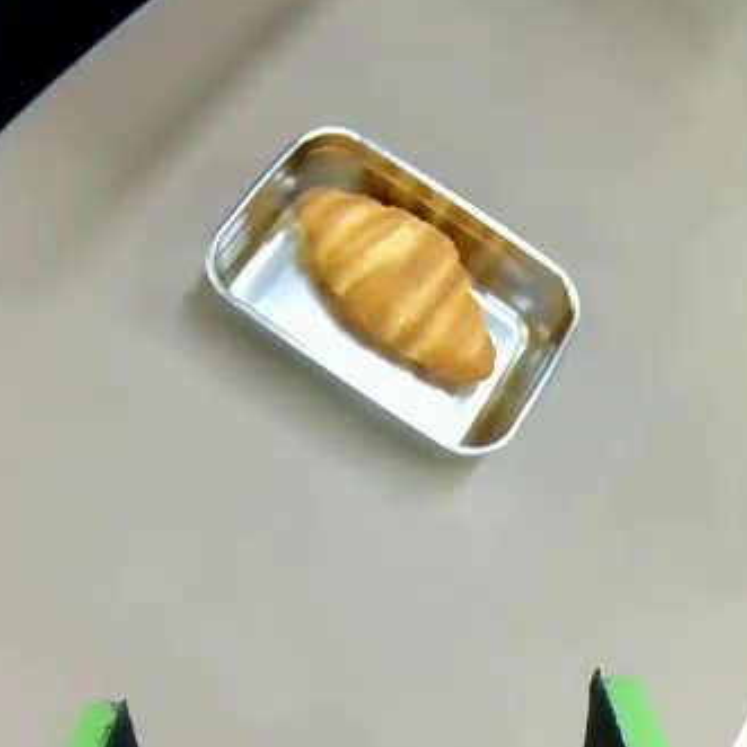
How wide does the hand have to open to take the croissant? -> It's about 7.5 cm across.
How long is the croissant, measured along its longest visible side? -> 12.8 cm or so.
